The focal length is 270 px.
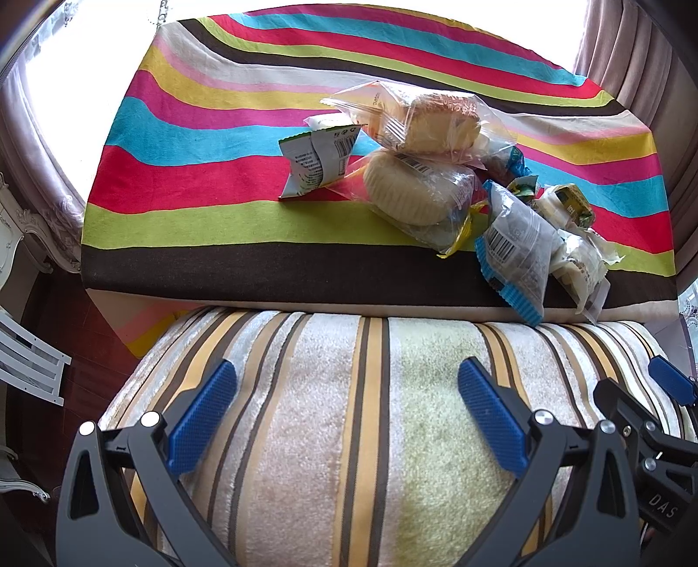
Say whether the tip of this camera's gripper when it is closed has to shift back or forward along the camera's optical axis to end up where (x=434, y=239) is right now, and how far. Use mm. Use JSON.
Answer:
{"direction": "forward", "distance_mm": 31}

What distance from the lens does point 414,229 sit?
16.8 centimetres

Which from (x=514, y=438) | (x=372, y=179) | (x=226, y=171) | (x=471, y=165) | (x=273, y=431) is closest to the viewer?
(x=514, y=438)

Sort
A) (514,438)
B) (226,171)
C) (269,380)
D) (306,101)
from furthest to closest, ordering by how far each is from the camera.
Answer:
1. (306,101)
2. (226,171)
3. (269,380)
4. (514,438)

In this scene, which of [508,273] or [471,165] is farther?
[471,165]

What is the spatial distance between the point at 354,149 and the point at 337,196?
3.02 inches

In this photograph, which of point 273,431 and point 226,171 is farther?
point 226,171

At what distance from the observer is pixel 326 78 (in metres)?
0.317

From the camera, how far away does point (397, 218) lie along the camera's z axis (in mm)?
172

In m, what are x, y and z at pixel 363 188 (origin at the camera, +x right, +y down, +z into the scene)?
(0.012, -0.073, 0.191)

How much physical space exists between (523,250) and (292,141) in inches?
6.13

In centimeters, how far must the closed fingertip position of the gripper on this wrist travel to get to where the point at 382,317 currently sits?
4.0

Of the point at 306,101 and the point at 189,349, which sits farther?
the point at 306,101

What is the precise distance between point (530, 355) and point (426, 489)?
0.090 metres

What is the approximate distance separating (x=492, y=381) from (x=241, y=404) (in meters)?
0.100

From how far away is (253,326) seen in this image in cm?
14.1

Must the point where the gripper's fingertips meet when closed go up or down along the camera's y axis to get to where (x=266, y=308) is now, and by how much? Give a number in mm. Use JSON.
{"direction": "up", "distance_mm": 22}

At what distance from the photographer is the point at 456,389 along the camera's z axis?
3.94 inches

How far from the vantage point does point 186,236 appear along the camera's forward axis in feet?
0.602

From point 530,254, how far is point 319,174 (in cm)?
14.4

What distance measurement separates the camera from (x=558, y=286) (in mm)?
165

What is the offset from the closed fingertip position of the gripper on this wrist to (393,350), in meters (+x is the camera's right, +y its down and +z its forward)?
(0.021, -0.006, -0.013)

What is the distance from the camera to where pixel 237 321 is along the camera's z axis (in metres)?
0.147

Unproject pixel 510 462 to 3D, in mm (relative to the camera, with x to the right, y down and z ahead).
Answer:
(50, 54, 58)

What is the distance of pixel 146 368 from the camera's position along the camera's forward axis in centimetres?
11.5

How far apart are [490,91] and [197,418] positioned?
61.9 centimetres

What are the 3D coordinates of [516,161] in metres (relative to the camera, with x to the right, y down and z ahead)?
(0.158, -0.119, 0.197)
